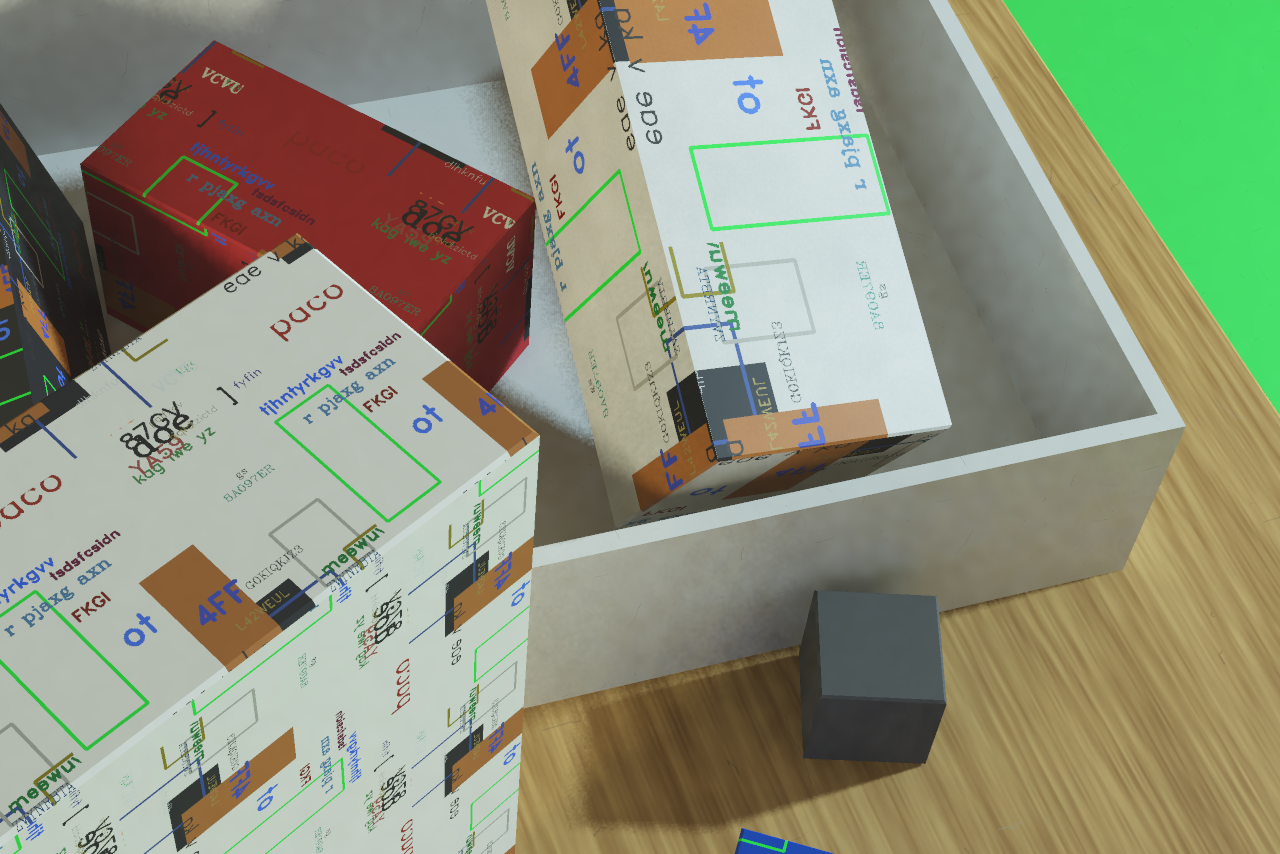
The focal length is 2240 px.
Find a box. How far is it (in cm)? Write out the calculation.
Position in the image: (318, 180)
Opposite edges: (81, 169), (533, 247)
Size in pixels = sqrt((533 - 81)^2 + (247 - 169)^2) = 459 px
Real size: about 14.0 cm
Depth = focal length * real size / size in pixels = 2240 * 14.0 / 459 = 68.3 cm
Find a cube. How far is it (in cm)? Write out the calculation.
Position in the image: (871, 677)
Opposite edges: (869, 760), (876, 593)
Size in pixels = sqrt((876 - 869)^2 + (760 - 593)^2) = 167 px
Real size: about 4.9 cm
Depth = focal length * real size / size in pixels = 2240 * 4.9 / 167 = 65.7 cm
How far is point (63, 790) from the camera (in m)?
0.305
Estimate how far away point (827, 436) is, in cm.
61.7
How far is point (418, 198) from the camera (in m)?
0.680
